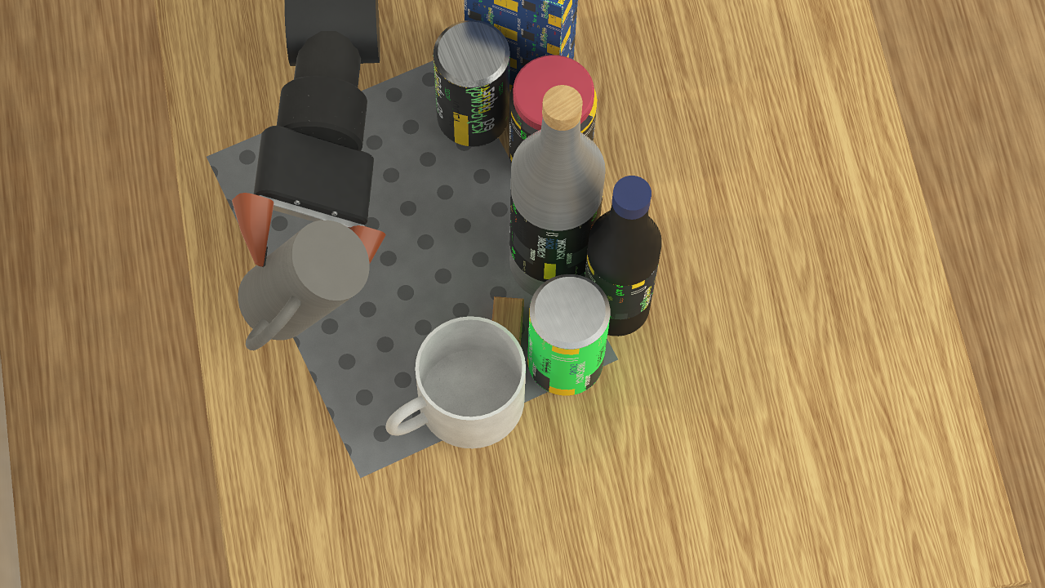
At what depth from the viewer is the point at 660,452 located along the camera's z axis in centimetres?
174.8

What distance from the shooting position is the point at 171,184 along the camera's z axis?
2.77 metres

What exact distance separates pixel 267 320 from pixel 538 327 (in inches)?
8.76

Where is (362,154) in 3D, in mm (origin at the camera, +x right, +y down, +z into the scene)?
(-134, -117, 1719)

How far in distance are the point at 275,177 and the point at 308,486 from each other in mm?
267

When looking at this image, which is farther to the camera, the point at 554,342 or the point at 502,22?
the point at 502,22

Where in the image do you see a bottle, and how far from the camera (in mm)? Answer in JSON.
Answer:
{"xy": [625, 255], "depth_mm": 1642}

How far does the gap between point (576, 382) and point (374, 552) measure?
222 mm

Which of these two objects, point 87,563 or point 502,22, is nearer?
point 502,22

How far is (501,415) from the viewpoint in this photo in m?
1.69

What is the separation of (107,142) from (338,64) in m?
1.15

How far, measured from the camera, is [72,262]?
2.73 m

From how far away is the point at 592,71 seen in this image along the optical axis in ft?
6.19

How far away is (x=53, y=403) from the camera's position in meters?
2.65

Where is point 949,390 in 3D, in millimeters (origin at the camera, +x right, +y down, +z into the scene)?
(370, 84, 1773)

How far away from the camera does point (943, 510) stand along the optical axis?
5.681ft

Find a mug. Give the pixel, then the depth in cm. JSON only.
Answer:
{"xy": [466, 384], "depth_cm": 176.5}

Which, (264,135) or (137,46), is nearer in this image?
(264,135)

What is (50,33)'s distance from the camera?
9.375ft
